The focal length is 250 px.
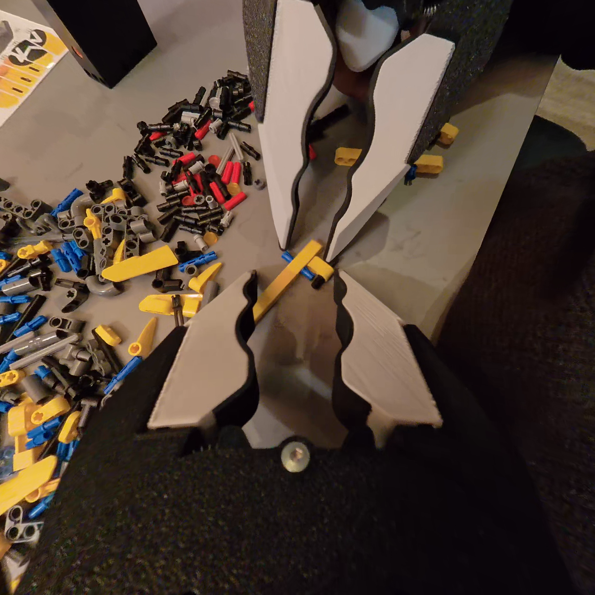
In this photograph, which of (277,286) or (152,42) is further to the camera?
(152,42)

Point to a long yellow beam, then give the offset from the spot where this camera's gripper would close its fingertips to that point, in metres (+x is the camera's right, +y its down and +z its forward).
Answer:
(289, 277), offset (-0.005, 0.002, -0.003)

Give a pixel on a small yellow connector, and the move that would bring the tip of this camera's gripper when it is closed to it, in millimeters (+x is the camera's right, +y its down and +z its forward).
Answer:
(322, 269), offset (15, -3, -3)

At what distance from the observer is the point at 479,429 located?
0.061 meters

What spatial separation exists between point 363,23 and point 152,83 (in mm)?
175

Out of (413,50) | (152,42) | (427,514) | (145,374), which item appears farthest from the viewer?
(152,42)

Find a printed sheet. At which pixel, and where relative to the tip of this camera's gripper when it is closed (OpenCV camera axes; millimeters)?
(22,64), offset (-223, -175, 50)

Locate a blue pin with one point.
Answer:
(286, 256)

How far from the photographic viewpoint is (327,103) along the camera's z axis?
18.8cm

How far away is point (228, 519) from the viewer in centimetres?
4.3

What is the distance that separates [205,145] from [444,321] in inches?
7.87

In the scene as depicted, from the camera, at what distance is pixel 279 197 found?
13.1 cm

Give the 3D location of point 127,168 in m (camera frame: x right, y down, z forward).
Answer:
(-0.117, -0.089, 0.172)

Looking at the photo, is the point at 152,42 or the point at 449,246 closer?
the point at 449,246

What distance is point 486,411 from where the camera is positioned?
11.0 cm

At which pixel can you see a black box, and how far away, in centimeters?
(103,38), 17.5 centimeters

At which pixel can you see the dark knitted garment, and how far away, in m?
(531, 322), 0.109 m

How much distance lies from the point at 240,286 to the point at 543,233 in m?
0.168

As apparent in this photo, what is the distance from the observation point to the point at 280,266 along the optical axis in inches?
6.22

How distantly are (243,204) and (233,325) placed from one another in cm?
10.7

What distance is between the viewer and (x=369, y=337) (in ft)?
0.289

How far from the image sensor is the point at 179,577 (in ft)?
0.124

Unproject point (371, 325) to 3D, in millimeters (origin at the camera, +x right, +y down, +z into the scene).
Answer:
(28, 10, 93)
